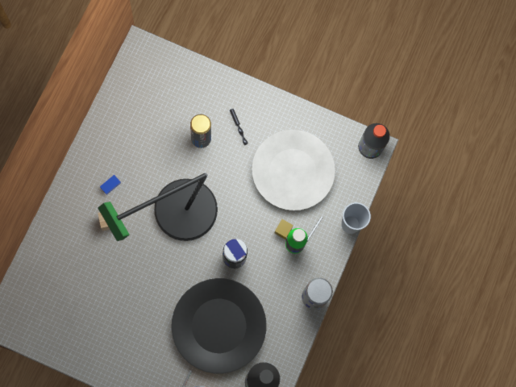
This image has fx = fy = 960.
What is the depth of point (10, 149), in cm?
322.8
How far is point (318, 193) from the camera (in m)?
2.50
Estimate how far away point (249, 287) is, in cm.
245.6
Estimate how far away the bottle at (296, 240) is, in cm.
242.5
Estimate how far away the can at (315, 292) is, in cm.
227.6
